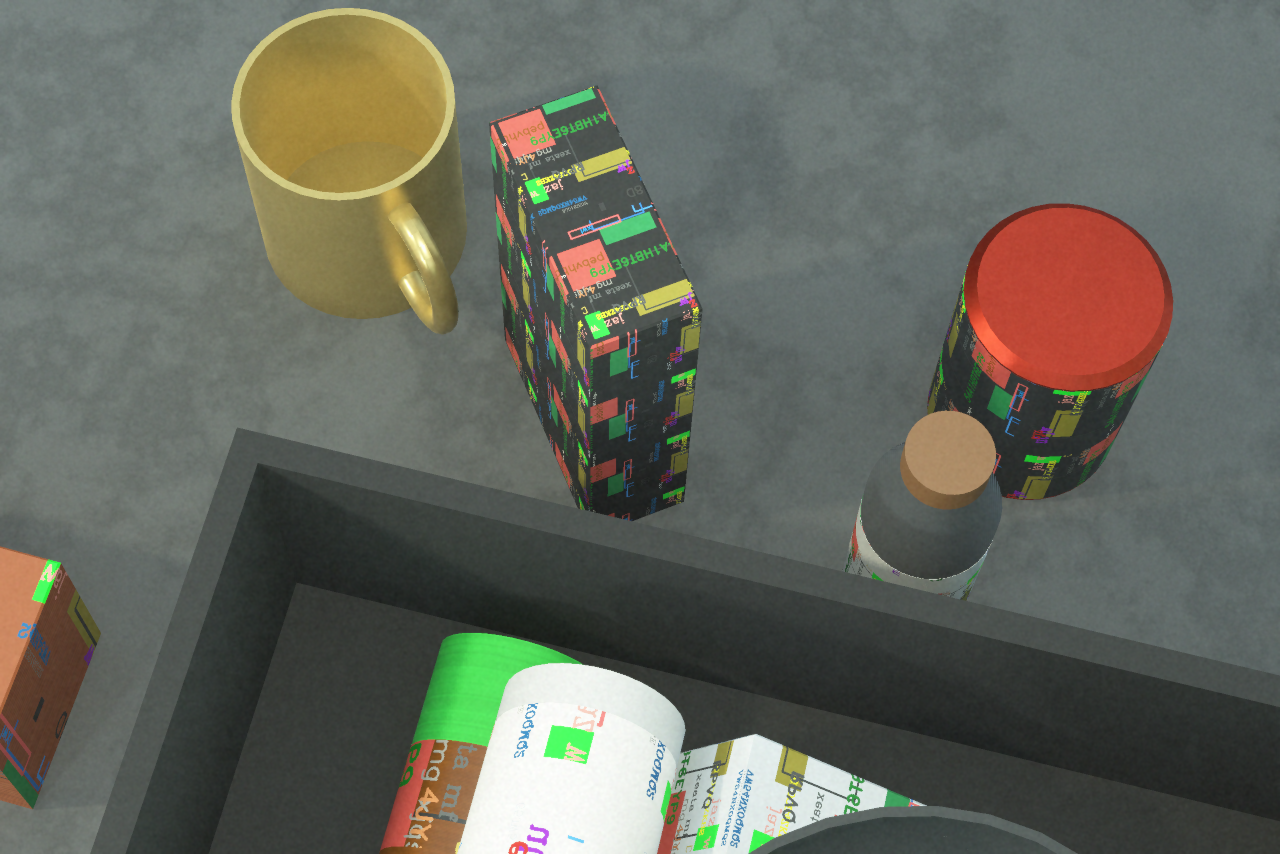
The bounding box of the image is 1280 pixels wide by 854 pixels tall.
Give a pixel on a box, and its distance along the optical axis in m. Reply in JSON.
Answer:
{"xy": [595, 306], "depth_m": 0.780}

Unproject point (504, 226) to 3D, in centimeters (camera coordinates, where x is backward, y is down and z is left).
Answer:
(-85.6, -7.1, 4.8)

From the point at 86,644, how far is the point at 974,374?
0.34 meters

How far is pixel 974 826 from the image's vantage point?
0.70 metres

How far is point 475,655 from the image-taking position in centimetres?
84.7

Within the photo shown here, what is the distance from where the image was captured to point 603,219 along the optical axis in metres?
0.79

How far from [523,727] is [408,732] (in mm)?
122

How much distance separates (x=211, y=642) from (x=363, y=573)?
3.73 inches

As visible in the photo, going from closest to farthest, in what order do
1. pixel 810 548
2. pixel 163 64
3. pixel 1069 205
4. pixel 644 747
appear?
pixel 644 747 → pixel 1069 205 → pixel 810 548 → pixel 163 64

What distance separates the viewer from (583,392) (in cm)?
81.9

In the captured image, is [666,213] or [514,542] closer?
[514,542]

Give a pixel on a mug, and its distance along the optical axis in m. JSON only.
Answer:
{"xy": [355, 135], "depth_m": 0.987}

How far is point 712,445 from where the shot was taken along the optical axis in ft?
3.10

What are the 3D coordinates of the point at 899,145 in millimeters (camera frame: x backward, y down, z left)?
(-1001, -116, -107)

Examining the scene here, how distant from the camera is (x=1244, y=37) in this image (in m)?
1.02

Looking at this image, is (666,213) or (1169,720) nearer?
(1169,720)

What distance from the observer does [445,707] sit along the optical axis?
84.3 centimetres

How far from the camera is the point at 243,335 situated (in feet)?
3.15
